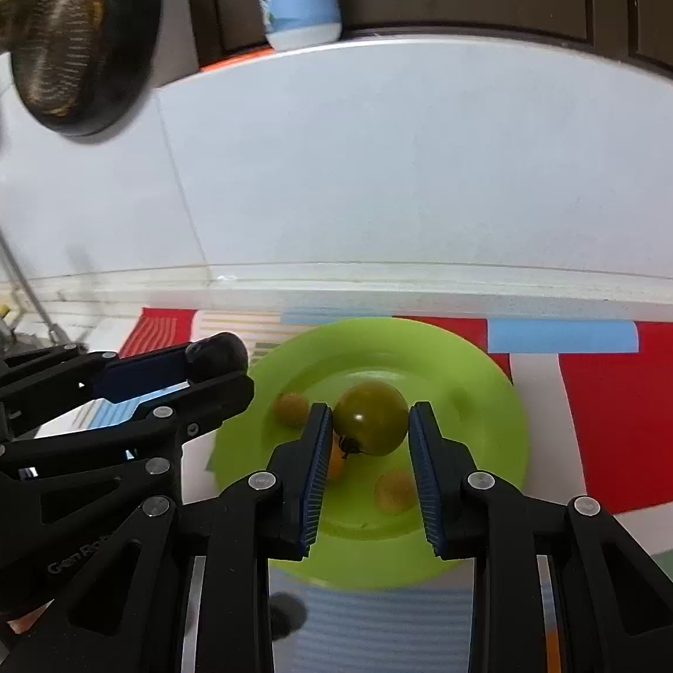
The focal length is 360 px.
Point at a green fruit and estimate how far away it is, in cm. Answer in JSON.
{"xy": [369, 416], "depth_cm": 11.3}
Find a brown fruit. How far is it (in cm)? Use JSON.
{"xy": [395, 487], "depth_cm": 19.4}
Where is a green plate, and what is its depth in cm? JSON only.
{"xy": [363, 548], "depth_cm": 17.9}
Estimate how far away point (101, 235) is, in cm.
32.9
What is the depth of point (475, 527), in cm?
6.5
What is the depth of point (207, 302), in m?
0.350
